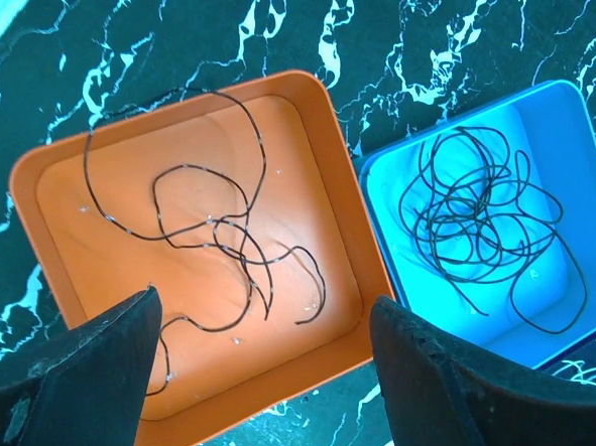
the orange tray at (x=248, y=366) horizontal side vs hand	Left
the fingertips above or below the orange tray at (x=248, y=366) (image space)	Above
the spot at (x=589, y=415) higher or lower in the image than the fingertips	Lower
